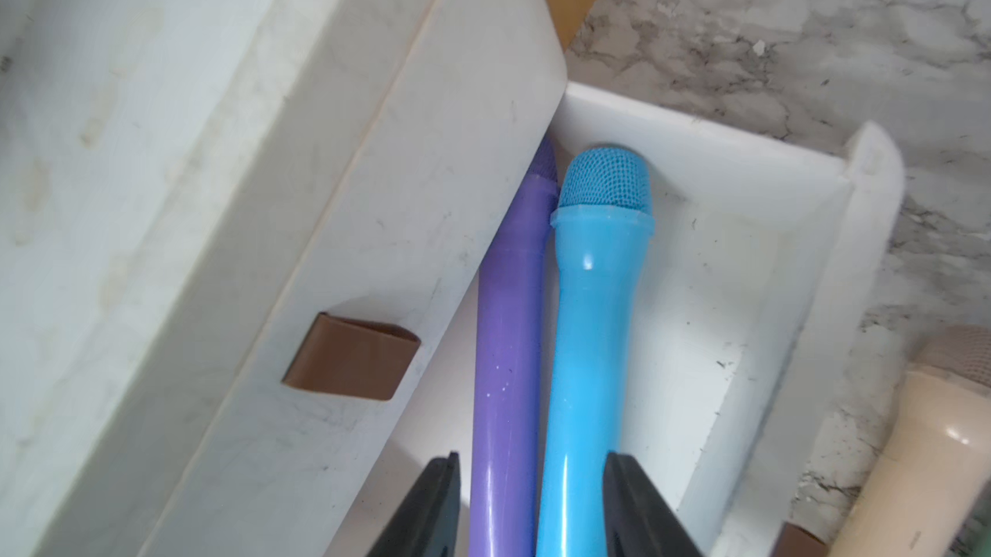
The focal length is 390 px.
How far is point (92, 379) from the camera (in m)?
0.079
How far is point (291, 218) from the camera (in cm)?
8.9
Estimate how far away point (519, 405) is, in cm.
18.9
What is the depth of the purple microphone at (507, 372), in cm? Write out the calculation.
Physical size ≈ 3.2 cm
Endpoints: (475, 370), (540, 375)
Size in the image = sqrt((540 - 475)^2 + (375 - 370)^2) = 65 px
Depth = focal length * physical size / size in the image = 390 * 3.2 / 65 = 19.2 cm
